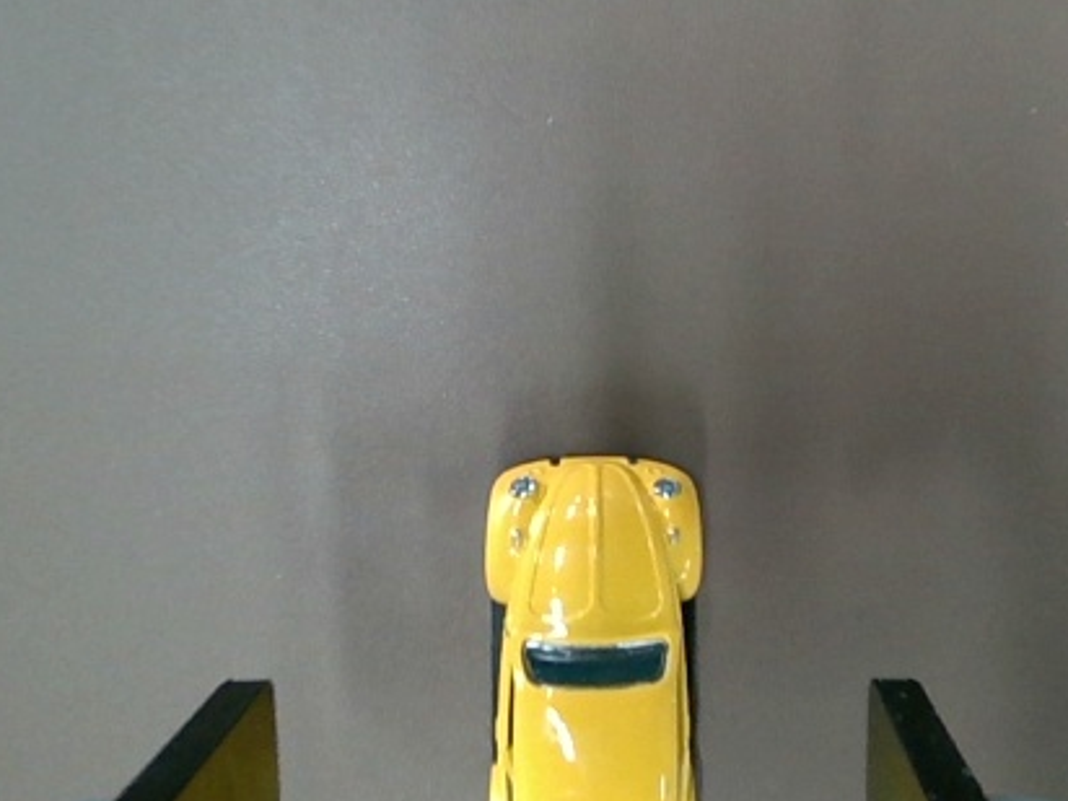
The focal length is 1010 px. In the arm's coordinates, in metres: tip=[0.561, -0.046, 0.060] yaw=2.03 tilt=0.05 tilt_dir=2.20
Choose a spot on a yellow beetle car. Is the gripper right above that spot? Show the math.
Yellow beetle car: pixel (592, 535)
Going straight down, the gripper lands at: (576, 610)
Offset right in the picture ≈ 0.004 m
Offset up in the picture ≈ 0.014 m
Picture right, in the arm's axes = (cos(yaw), sin(yaw)) = (cos(2.03), sin(2.03)) = (-0.443, 0.896)
Picture up, in the arm's axes = (-sin(yaw), cos(yaw)) = (-0.896, -0.443)
Move = offset right · picture right + offset up · picture up = 0.004 · (-0.443, 0.896) + 0.014 · (-0.896, -0.443) = (-0.014, -0.003) m
Goal = tip + move = (0.561, -0.046) + (-0.014, -0.003) = (0.547, -0.049) m
Distance to move = √((-0.014)² + (-0.003)²) = 0.014 m
Lined up (within 0.02 m)? 0.014 < 0.02, so yes
